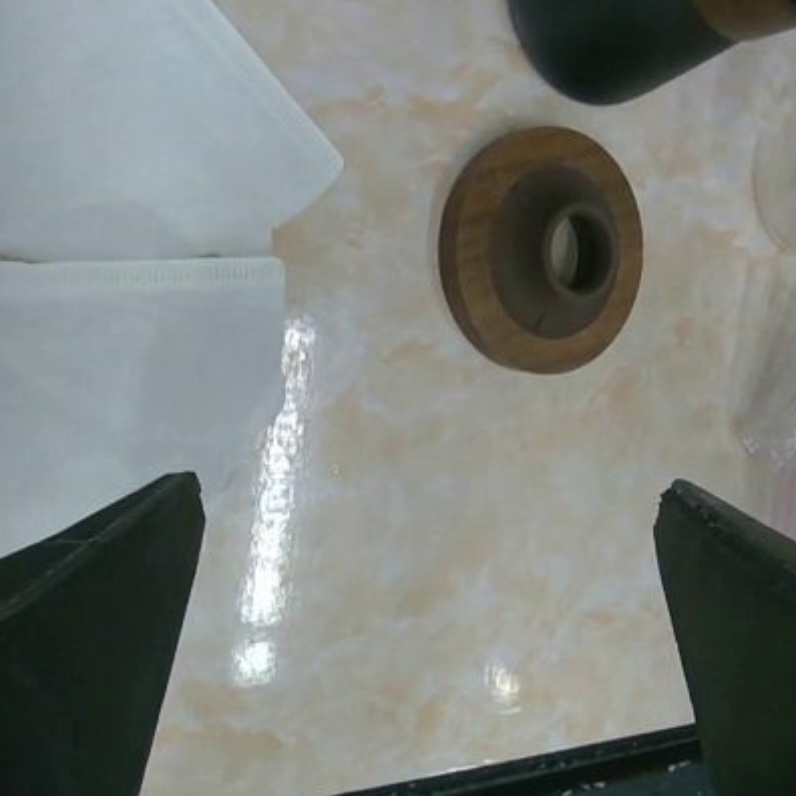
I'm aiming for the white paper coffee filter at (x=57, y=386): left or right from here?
left
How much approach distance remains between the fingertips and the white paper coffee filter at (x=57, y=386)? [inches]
about 3 inches
